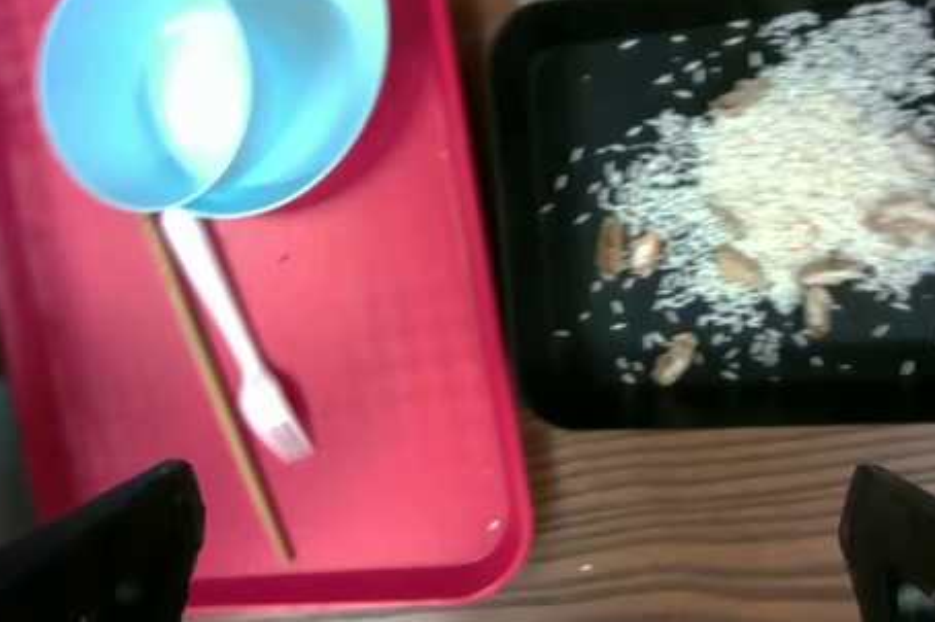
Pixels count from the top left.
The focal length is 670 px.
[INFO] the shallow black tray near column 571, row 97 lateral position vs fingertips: right by 0.022 m
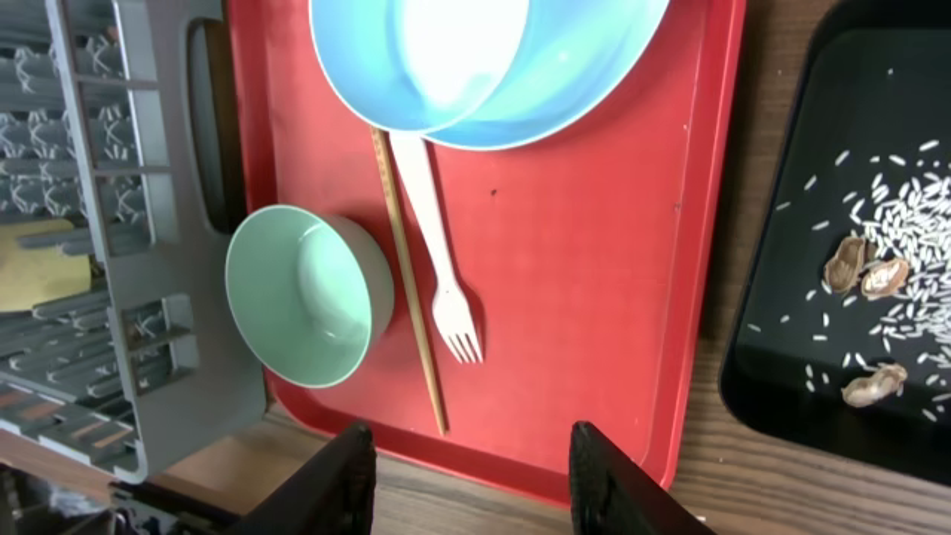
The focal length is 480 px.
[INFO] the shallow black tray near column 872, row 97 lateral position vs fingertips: right by 0.170 m
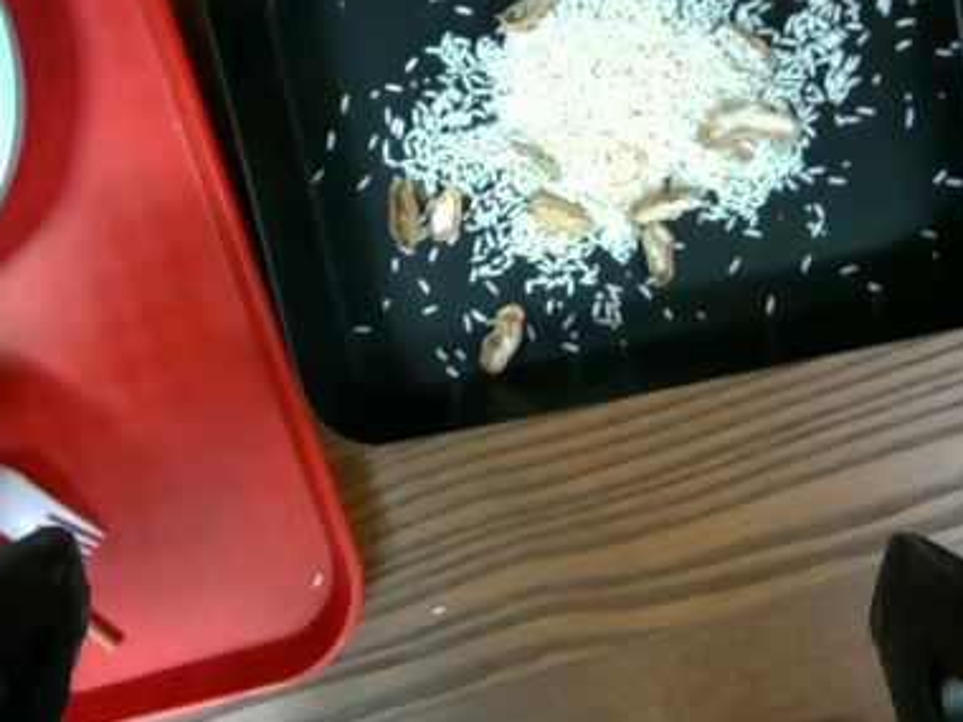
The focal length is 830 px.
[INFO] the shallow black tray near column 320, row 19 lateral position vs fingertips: left by 0.061 m
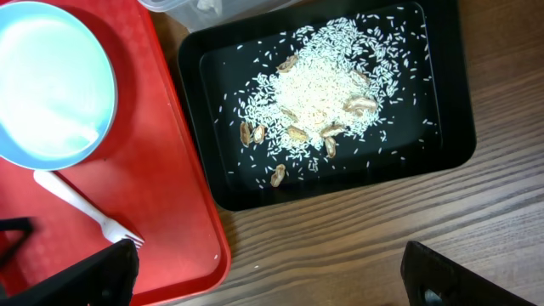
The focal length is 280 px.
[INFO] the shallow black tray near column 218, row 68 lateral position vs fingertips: left by 0.059 m
